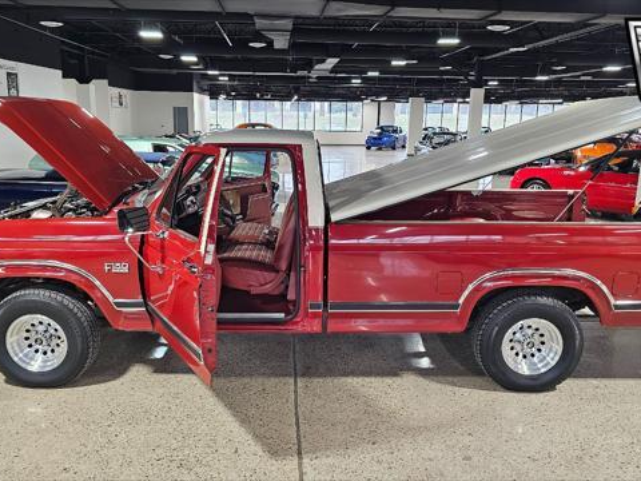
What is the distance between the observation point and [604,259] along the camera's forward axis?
396 cm

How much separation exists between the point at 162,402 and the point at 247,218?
2067 mm

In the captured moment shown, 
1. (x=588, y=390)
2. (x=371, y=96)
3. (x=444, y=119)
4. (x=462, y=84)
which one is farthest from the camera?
(x=444, y=119)

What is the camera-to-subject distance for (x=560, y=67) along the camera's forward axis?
23.2 meters

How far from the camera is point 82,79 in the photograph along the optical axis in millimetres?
22071

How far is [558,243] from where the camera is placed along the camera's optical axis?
155 inches

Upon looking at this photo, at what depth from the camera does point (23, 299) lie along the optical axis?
4.06 meters

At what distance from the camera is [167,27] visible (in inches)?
696

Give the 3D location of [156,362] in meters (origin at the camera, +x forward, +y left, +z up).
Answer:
(4.68, 1.38, -1.03)

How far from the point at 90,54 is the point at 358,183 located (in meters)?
20.8

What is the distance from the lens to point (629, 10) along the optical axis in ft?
31.4

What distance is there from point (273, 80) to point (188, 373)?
30.7 metres

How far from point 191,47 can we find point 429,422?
18.5 metres

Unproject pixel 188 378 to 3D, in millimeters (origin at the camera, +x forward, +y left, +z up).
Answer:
(4424, 1047, -1101)

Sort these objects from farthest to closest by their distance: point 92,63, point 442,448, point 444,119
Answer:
point 444,119 → point 92,63 → point 442,448

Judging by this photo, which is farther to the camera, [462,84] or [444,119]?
[444,119]

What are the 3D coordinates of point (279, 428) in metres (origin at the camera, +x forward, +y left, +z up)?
(3.74, 0.27, -1.26)

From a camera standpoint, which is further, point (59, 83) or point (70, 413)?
point (59, 83)

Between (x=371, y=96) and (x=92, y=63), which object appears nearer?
(x=92, y=63)

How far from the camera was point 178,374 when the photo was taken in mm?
4487

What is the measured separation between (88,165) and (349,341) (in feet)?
9.00

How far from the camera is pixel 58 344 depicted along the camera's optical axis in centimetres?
417

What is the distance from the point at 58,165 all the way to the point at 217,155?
1.26 m
